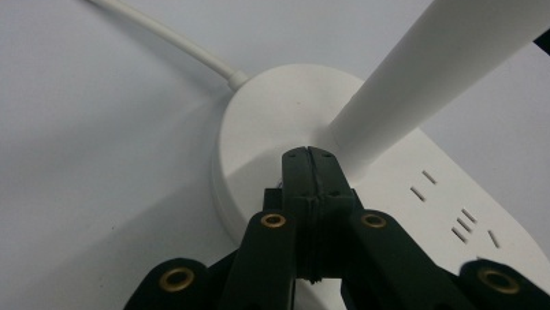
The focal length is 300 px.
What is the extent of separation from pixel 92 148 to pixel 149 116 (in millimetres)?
28

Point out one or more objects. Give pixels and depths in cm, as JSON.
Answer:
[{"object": "stem", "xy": [428, 66], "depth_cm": 7.2}]

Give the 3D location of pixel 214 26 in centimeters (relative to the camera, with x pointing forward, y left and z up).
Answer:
(18.1, 3.7, 7.9)

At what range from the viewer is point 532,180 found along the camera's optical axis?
0.20 meters

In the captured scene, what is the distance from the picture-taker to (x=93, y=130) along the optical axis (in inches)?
5.17

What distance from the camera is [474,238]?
12.7 centimetres

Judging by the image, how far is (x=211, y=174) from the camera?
0.14m

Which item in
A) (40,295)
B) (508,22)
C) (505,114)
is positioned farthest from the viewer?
(505,114)

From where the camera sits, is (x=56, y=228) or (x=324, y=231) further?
(x=56, y=228)

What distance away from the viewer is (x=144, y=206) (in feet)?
0.40

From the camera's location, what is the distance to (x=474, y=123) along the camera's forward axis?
0.21 meters

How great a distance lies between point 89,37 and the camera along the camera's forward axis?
0.498 feet

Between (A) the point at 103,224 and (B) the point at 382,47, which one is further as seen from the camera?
(B) the point at 382,47

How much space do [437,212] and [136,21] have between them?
0.18 m

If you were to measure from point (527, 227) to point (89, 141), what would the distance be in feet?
0.82

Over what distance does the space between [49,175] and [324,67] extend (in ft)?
0.42

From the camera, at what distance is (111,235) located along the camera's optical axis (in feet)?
0.38

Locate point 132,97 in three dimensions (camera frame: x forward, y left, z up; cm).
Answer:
(14.4, 6.9, 2.8)
